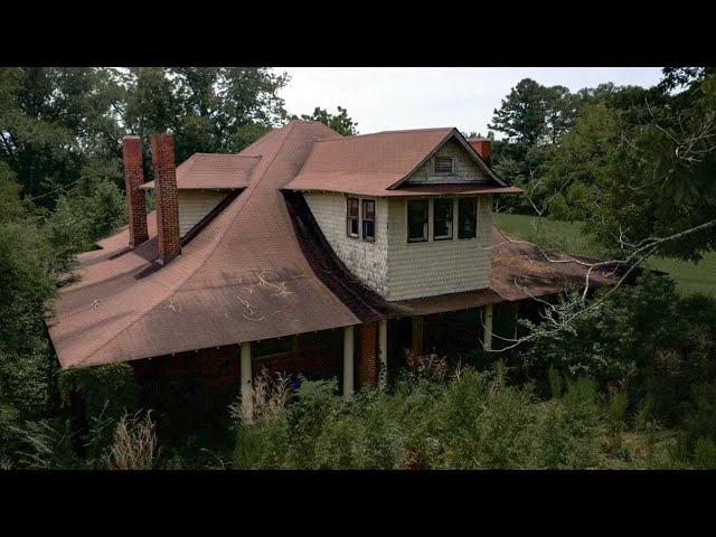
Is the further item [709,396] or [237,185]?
[237,185]

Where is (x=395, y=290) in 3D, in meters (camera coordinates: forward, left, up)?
(14.15, -0.96, -0.56)

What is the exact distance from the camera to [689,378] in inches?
541

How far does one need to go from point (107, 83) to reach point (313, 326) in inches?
1725

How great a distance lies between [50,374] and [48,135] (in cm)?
3416

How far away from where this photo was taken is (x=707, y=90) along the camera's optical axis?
11.9 metres

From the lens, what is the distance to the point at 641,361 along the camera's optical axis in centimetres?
1409

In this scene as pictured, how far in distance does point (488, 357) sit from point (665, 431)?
4573 millimetres

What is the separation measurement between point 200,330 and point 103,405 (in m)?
2.29

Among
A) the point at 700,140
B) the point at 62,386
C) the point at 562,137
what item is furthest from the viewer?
the point at 562,137

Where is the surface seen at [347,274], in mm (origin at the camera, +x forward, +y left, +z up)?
(15078, 289, -167)

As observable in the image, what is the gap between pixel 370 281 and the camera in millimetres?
14578

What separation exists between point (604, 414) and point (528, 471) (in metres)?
10.1

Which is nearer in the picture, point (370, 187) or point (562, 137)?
point (370, 187)

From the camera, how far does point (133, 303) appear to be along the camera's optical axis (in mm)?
12672

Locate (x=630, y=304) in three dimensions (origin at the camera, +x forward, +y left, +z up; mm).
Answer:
(14711, -7218, -963)

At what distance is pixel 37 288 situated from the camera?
37.7 ft

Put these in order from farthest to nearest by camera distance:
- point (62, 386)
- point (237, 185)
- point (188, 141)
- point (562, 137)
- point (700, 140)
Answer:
point (562, 137) > point (188, 141) > point (237, 185) > point (700, 140) > point (62, 386)

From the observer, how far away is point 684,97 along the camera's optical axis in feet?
53.7

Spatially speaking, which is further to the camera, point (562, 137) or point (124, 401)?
point (562, 137)

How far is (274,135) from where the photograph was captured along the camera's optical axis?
67.0ft

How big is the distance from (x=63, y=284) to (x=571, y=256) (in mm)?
16516

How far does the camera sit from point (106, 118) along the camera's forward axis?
45.8m
